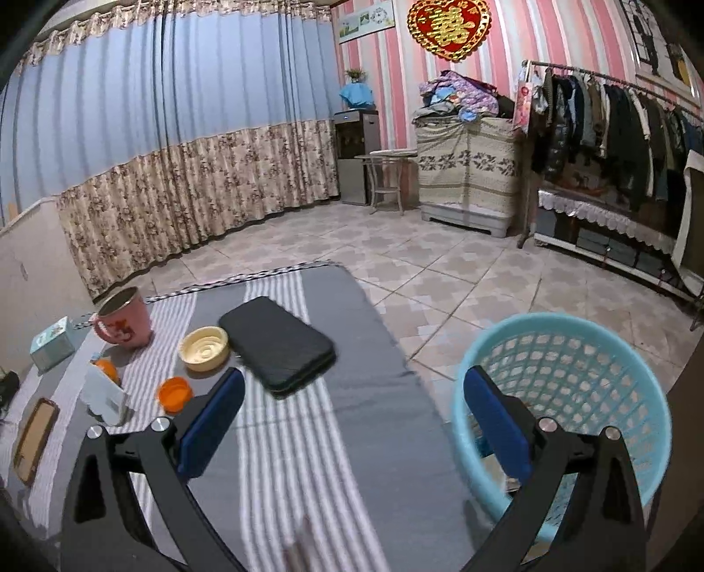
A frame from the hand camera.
Q1. Please tell me whether the surface at [521, 111] or the surface at [240, 450] is farther from the camera.
A1. The surface at [521, 111] is farther.

Q2. Which is farther away in this picture, the surface at [488, 313] or the surface at [324, 80]?
A2. The surface at [324, 80] sits farther back.

Q3. From where this photo was taken, how far away is the surface at [382, 167]? Use centimeters.
A3. 242 cm, roughly.

Q4. What is the distance between the surface at [521, 111] and the surface at [459, 475], measured point to point? Use centimeters.
A4. About 187 cm apart.

Q5. distance from camera to the surface at [459, 475]? Use centimeters.
A5. Somewhere near 14 cm.

